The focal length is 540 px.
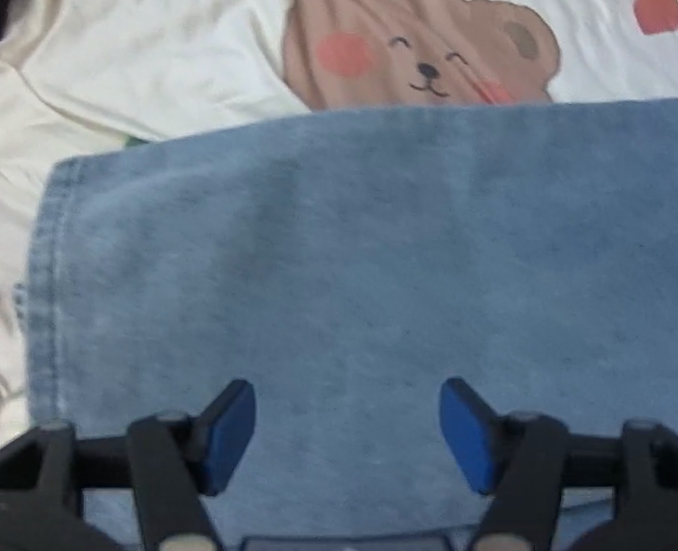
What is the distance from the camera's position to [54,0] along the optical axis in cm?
33.6

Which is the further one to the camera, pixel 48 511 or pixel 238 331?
pixel 238 331

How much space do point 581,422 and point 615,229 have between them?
124 millimetres

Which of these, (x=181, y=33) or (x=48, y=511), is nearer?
(x=48, y=511)

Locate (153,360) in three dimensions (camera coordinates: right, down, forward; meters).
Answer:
(-0.089, 0.041, 0.249)

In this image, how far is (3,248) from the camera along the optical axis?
0.301m

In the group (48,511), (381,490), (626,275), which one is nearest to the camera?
(48,511)

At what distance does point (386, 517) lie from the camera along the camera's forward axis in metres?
0.256

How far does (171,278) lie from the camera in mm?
257

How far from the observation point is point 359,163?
11.50 inches

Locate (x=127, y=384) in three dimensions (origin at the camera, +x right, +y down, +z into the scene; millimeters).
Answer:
(-101, 52, 244)

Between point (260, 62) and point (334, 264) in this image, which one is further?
point (260, 62)

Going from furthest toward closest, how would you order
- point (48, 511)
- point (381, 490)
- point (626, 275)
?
point (626, 275)
point (381, 490)
point (48, 511)

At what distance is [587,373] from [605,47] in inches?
10.28

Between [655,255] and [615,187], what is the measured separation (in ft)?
0.169

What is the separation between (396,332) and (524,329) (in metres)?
0.079

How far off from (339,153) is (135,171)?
0.362 feet

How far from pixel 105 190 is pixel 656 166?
344 millimetres

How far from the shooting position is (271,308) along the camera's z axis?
0.267 m

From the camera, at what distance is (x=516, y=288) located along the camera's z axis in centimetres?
30.5

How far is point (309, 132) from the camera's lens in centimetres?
29.2

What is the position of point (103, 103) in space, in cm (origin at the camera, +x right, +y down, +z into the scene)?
(-15.7, -11.5, 32.7)

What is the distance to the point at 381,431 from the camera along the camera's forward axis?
0.269 meters
